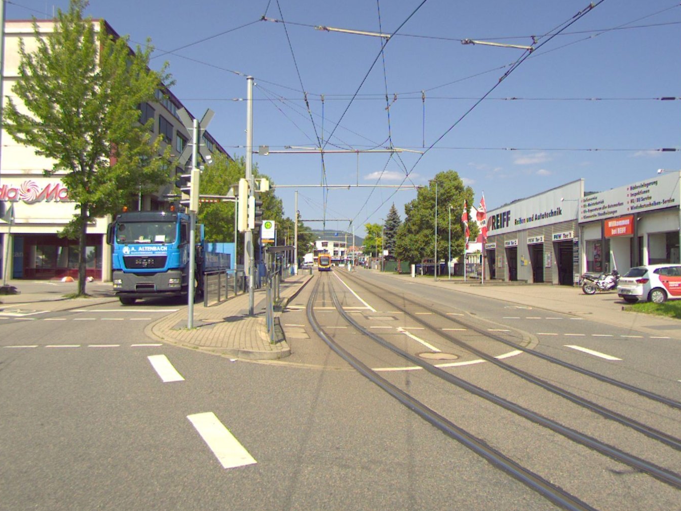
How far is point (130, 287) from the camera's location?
1589 centimetres

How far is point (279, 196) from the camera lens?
197 ft

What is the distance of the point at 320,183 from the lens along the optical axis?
2295 cm

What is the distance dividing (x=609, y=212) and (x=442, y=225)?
2945 cm

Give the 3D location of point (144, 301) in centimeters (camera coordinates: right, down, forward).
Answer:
(-661, 148, 1632)

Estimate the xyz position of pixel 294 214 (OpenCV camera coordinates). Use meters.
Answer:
(-5.74, -4.86, 60.43)

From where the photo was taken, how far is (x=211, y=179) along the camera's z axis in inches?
1524

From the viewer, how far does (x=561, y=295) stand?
2301 centimetres

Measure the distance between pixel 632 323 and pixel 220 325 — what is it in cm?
1107

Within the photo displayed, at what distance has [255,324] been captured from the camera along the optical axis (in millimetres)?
10691

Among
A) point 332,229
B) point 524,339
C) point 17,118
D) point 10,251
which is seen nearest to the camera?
point 524,339

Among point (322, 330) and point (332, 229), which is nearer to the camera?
point (322, 330)

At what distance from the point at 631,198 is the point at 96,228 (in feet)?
112

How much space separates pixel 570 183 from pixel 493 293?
527 inches

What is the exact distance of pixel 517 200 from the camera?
42695 millimetres

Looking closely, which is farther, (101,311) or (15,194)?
(15,194)

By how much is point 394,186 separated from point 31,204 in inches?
1097

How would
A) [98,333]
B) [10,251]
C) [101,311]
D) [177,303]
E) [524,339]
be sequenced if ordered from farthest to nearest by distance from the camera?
[10,251] > [177,303] > [101,311] > [524,339] > [98,333]

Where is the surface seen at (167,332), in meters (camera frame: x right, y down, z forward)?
(-3.33, 1.41, 9.37)

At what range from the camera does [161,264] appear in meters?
15.7

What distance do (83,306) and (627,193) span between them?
26724mm

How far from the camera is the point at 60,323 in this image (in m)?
10.3
